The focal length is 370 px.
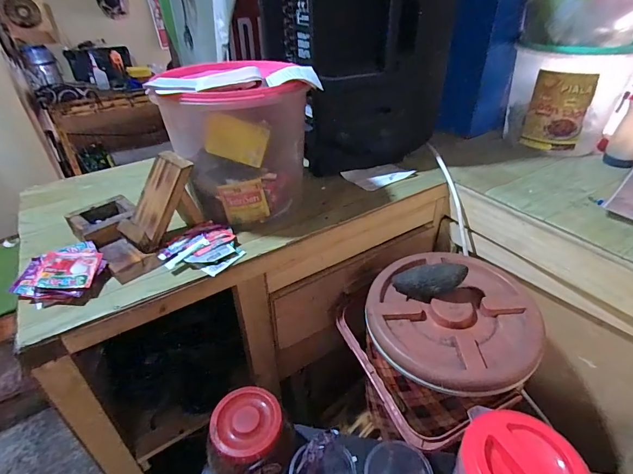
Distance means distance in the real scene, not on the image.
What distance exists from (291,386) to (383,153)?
601 mm

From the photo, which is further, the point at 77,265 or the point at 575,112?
the point at 575,112

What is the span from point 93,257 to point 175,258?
4.68 inches

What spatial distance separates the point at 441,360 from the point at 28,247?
71.4 centimetres

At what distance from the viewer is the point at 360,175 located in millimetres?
814

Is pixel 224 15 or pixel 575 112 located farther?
pixel 224 15

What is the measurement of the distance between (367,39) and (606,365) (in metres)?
0.718

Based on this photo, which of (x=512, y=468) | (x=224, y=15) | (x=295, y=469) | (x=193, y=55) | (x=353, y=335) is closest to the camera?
(x=512, y=468)

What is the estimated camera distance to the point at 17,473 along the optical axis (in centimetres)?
121.0

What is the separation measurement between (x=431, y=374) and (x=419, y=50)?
22.40 inches

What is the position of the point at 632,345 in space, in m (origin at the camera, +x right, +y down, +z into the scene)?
(0.520, 0.178, 0.603)

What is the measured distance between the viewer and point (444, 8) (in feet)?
2.192

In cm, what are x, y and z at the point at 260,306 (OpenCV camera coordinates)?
(-9.9, 12.3, 64.4)

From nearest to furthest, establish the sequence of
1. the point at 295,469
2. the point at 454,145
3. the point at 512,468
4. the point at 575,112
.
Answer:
the point at 512,468 → the point at 295,469 → the point at 575,112 → the point at 454,145

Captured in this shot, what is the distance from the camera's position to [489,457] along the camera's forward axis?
404 millimetres

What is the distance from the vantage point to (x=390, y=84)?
701mm

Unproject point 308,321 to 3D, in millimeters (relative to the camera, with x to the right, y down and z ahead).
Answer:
(-17, 168, 729)

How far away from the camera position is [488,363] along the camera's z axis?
521 millimetres

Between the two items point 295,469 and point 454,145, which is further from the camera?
point 454,145

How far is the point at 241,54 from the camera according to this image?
3.619ft

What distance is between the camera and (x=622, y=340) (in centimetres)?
61.4

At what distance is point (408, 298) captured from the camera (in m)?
0.634

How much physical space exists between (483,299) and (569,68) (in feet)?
1.979
